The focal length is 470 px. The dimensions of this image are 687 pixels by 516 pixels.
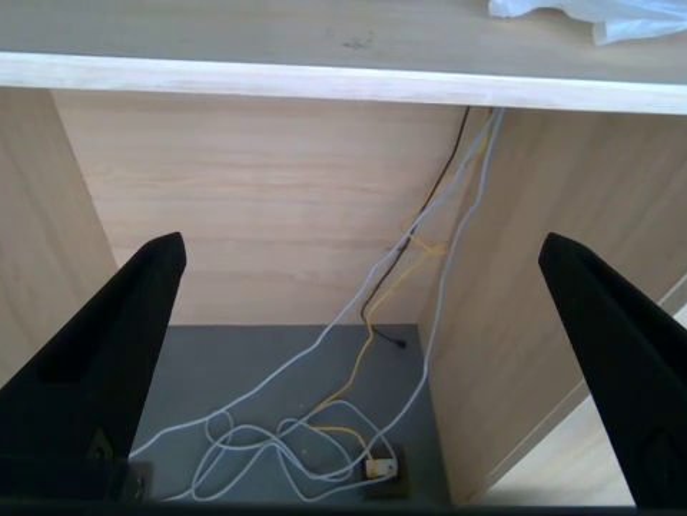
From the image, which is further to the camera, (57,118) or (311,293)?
(311,293)

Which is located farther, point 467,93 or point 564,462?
point 564,462

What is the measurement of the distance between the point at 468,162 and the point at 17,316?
2.509ft

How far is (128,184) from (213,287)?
1.071ft

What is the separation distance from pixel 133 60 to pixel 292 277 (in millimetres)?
903

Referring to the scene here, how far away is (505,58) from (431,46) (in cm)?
4.1

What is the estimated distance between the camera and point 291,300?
117.5 centimetres

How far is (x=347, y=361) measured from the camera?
1.194 metres

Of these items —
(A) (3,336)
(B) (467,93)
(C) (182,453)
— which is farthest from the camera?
(C) (182,453)

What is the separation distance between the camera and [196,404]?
43.36 inches

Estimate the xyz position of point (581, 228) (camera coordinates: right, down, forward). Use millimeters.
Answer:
(298, -36, 605)

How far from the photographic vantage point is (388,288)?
1157 millimetres

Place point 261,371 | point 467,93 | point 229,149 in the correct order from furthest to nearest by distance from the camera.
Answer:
point 261,371 > point 229,149 > point 467,93

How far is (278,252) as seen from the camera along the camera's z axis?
1.053 meters

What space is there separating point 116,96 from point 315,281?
0.566 metres

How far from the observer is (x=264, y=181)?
0.912 m

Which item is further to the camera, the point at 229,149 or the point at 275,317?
the point at 275,317

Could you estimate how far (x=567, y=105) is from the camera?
25.7 centimetres

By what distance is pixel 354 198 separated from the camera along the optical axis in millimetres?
955

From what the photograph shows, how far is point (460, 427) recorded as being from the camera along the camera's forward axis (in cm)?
98.5

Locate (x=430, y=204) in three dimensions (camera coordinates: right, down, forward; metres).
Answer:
(0.173, -0.106, 0.961)

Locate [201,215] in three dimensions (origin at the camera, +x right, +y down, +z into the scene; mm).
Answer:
(-287, -85, 962)

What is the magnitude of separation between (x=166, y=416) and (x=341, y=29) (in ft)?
3.364
